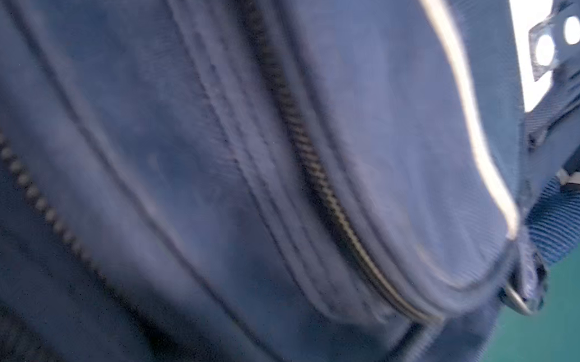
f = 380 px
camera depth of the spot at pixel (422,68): 3.5 inches.
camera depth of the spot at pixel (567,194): 8.6 inches.
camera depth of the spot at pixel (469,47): 4.2 inches.
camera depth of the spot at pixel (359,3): 2.9 inches.
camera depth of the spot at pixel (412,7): 3.4 inches.
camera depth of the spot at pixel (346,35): 2.8 inches.
